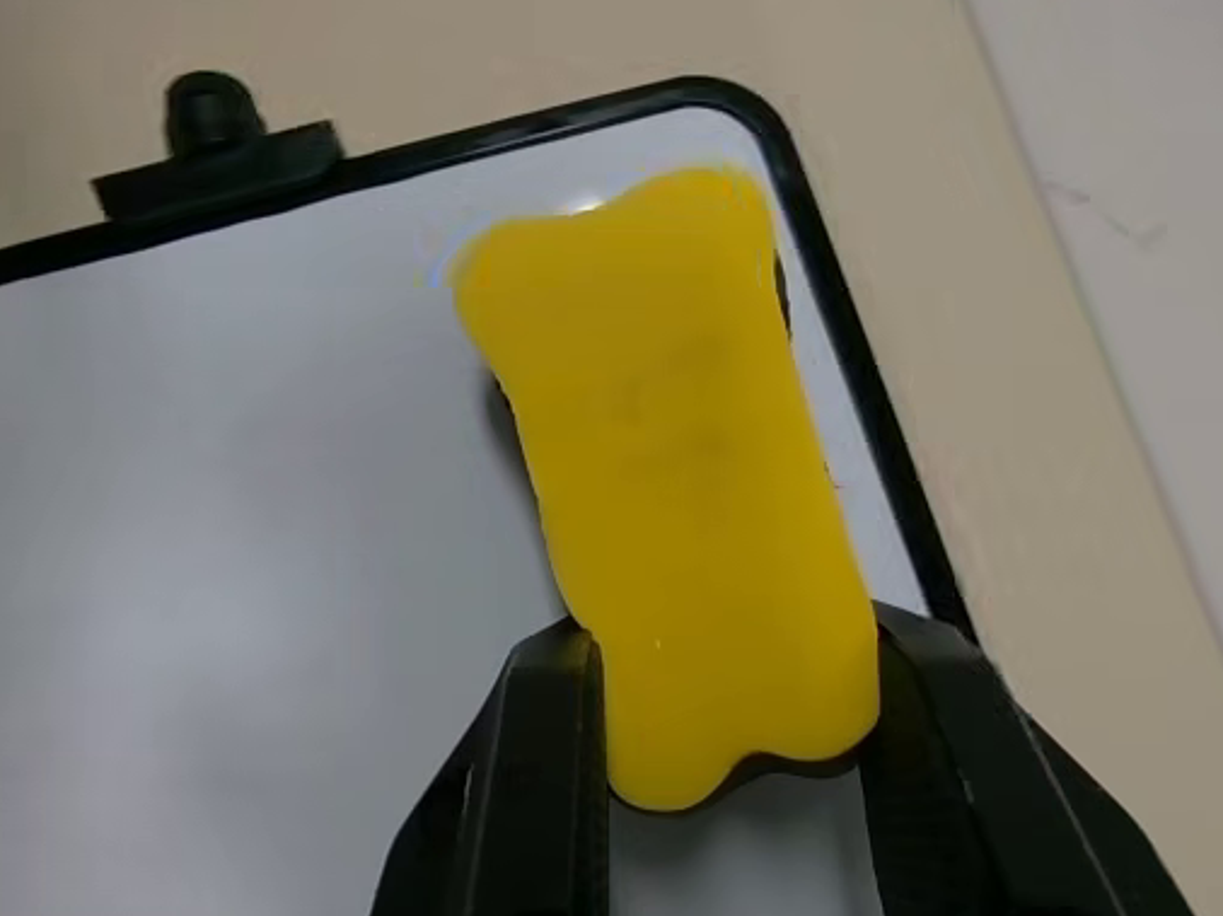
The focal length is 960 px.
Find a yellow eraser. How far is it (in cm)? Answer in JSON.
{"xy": [627, 327], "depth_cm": 9.8}
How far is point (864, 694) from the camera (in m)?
0.089
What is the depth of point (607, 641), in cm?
9.3
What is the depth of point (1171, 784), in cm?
12.9
